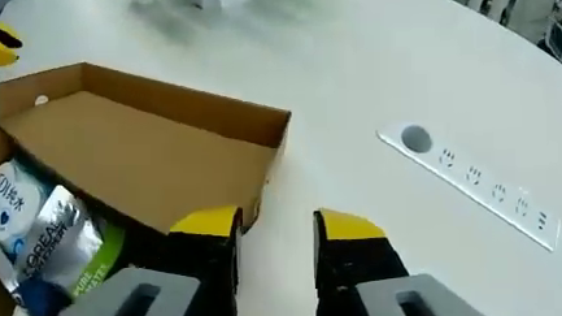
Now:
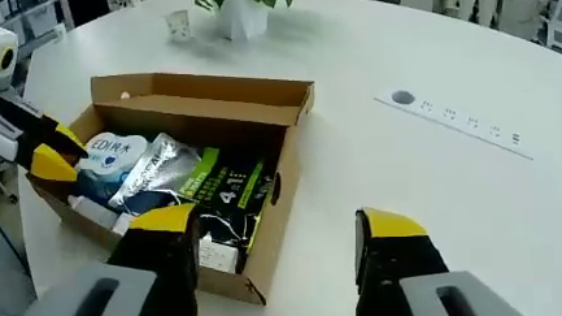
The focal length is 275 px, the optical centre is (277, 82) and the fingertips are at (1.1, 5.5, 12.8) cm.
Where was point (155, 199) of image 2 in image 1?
[45, 294]
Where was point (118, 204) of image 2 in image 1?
[12, 289]
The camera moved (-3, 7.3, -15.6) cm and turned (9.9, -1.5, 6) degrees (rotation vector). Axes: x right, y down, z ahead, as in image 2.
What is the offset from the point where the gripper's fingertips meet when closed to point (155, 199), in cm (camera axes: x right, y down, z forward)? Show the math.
In image 1: (45, 294)
Lens distortion: too large to triangulate
Depth by eye ≈ 22.6 cm
Right of the camera ≈ -11.6 cm
Down from the camera ≈ 11.1 cm
From the fingertips = (right, down, depth) - fingertips = (-11.6, 11.1, 22.6) - (1.1, 5.5, 12.8) = (-12.7, 5.6, 9.8) cm
Between the fingers? no
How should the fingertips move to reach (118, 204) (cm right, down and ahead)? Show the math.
In image 1: (12, 289)
Lens distortion: too large to triangulate
Depth by eye ≈ 21.6 cm
Right of the camera ≈ -15.4 cm
Down from the camera ≈ 11.8 cm
From the fingertips = (right, down, depth) - fingertips = (-15.4, 11.8, 21.6) - (1.1, 5.5, 12.8) = (-16.5, 6.3, 8.8) cm
Between the fingers? no
